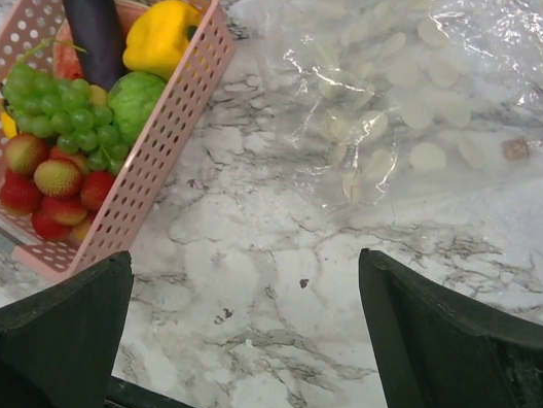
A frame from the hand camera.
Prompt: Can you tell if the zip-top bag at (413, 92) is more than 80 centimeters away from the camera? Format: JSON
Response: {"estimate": false}

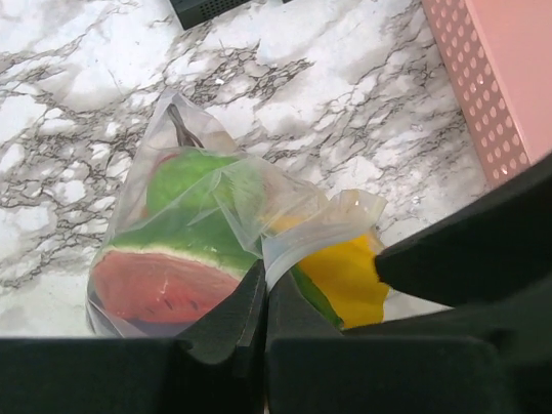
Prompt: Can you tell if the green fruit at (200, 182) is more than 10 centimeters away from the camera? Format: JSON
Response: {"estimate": true}

